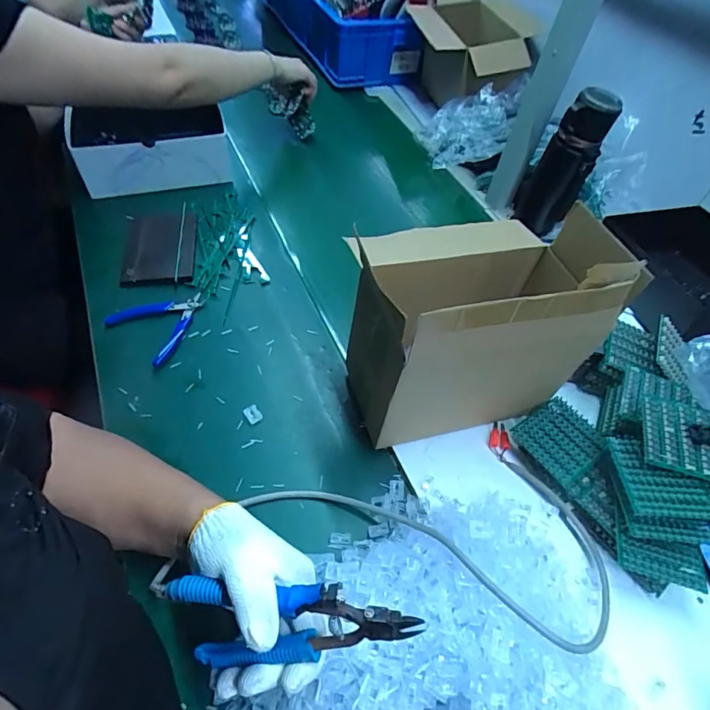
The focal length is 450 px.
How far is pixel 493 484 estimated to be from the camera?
0.507 meters

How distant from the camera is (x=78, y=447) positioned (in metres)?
0.423

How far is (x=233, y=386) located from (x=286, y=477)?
0.134 metres

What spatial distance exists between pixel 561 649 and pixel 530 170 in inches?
29.32

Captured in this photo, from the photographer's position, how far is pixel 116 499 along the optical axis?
1.318ft

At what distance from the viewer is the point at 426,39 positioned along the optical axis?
0.898 metres

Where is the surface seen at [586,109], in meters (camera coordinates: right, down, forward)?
(0.339, -0.360, 0.659)

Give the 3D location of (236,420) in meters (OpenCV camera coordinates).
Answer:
(-0.139, 0.076, 0.528)

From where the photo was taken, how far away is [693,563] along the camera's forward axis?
43.6 cm

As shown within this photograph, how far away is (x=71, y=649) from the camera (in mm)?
253

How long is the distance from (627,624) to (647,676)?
0.136 ft

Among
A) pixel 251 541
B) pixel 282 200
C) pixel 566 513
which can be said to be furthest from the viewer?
pixel 282 200

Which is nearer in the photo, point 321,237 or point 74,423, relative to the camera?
point 74,423

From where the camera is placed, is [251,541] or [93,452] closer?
[251,541]

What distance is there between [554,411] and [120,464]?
0.468 metres

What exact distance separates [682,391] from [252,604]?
1.683 ft

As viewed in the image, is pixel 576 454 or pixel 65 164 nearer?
pixel 576 454

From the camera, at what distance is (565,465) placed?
0.497 metres

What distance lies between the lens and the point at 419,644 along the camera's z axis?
37.5cm

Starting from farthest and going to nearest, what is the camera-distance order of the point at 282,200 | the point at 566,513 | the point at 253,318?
the point at 282,200 → the point at 253,318 → the point at 566,513

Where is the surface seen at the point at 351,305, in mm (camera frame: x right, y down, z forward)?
(-9, -128, 1168)

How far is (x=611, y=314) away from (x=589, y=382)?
0.201m

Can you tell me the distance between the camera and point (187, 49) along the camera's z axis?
2.255 ft
